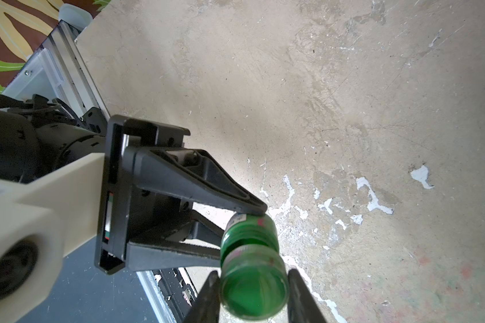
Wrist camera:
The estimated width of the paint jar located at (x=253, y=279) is 2.9 centimetres.
